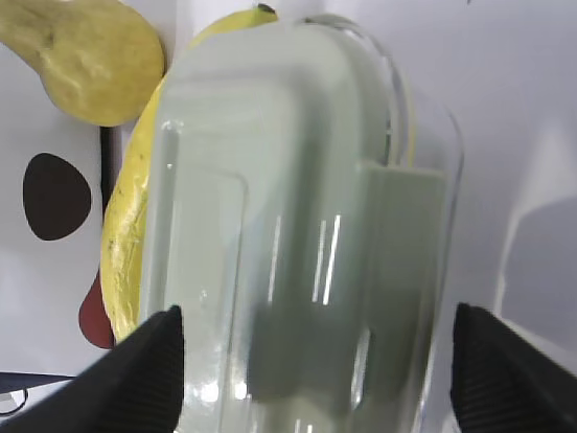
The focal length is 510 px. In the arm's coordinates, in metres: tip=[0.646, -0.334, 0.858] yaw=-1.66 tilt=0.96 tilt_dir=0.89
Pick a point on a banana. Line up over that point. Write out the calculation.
Banana: at (123, 229)
Where the gripper would land: (315, 339)
Gap right in the picture ≈ -0.156 m
Gap up in the picture ≈ 0.032 m
Picture right, in the arm's axes = (cos(yaw), sin(yaw)) = (cos(-1.66), sin(-1.66)) = (-0.089, -0.996)
Picture up, in the arm's axes = (-sin(yaw), cos(yaw)) = (0.996, -0.089)
Move = gap right * picture right + gap up * picture up = -0.156 * (-0.089, -0.996) + 0.032 * (0.996, -0.089) = (0.046, 0.153) m
New position = tip + move = (0.646, -0.334) + (0.046, 0.153) = (0.692, -0.181) m
Distance to move = sqrt(0.046^2 + 0.153^2) = 0.160 m
Lined up already (within 0.02 m)? 0.160 >= 0.02, so no
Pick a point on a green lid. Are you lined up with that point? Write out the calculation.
Green lid: at (297, 208)
Where the gripper would land: (315, 339)
Gap right in the picture ≈ 0.012 m, after correcting for the viewing angle (in raw pixels, the point is left of the landing spot)
Gap up in the picture ≈ 0.029 m
Picture right, in the arm's axes = (cos(yaw), sin(yaw)) = (cos(-1.66), sin(-1.66)) = (-0.089, -0.996)
Picture up, in the arm's axes = (-sin(yaw), cos(yaw)) = (0.996, -0.089)
Move = gap right * picture right + gap up * picture up = 0.012 * (-0.089, -0.996) + 0.029 * (0.996, -0.089) = (0.028, -0.015) m
New position = tip + move = (0.646, -0.334) + (0.028, -0.015) = (0.674, -0.349) m
Distance to move = sqrt(0.028^2 + (-0.015)^2) = 0.032 m
Lined up (within 0.02 m)? 0.032 >= 0.02, so no
